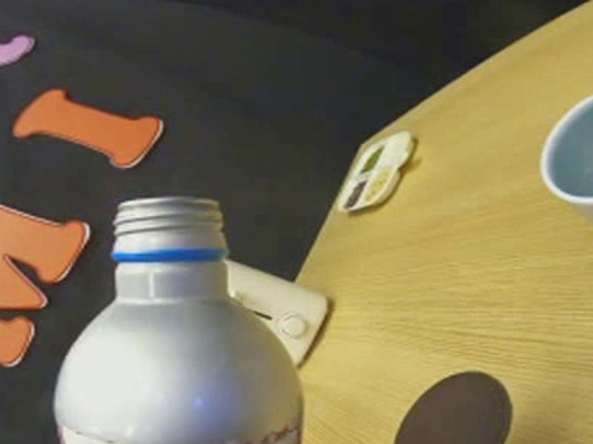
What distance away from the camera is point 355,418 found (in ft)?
1.002

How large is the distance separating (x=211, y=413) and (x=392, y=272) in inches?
12.63

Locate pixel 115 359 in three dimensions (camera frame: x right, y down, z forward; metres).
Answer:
(-0.038, 0.033, 0.092)

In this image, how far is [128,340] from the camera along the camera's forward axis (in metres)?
0.095

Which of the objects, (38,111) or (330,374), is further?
(38,111)

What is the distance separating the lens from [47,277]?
0.702 m

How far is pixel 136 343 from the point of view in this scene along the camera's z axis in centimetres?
9.4

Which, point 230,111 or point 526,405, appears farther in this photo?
point 230,111

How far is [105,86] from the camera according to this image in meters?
0.765

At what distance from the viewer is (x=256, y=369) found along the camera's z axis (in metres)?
0.099

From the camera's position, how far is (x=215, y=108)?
80.8cm

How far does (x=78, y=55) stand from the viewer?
2.486ft

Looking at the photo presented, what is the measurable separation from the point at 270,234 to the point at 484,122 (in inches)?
18.90

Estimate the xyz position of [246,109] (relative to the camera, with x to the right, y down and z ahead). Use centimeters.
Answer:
(-7.5, -22.6, 81.7)

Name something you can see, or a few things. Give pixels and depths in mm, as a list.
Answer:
- dark round coaster [452,431]: 213 mm
- silver bottle [178,380]: 90 mm

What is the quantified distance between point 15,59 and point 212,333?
87.8cm

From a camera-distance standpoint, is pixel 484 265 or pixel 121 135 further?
pixel 121 135

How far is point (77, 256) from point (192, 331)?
70.5 centimetres
